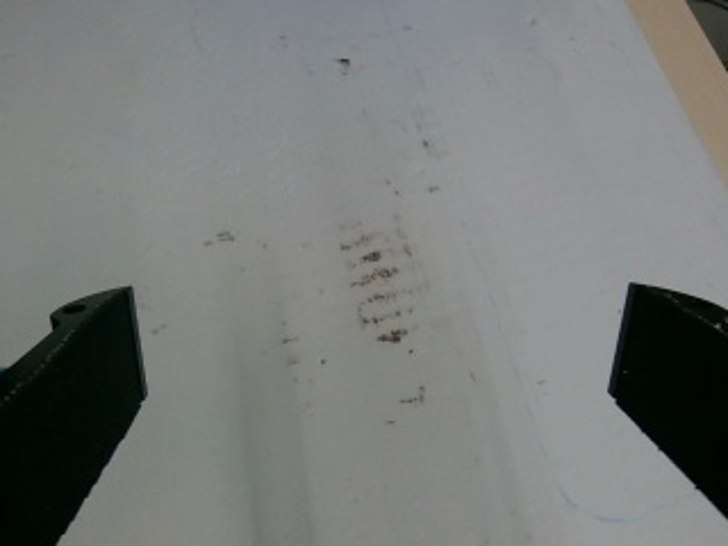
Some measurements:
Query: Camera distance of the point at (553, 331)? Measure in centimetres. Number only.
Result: 29.1
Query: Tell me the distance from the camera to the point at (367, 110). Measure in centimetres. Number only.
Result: 31.2
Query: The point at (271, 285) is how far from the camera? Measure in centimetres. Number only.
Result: 25.9
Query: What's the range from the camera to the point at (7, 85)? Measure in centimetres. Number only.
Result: 25.9
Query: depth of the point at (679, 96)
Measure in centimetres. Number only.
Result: 38.5
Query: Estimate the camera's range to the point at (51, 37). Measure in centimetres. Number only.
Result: 27.5
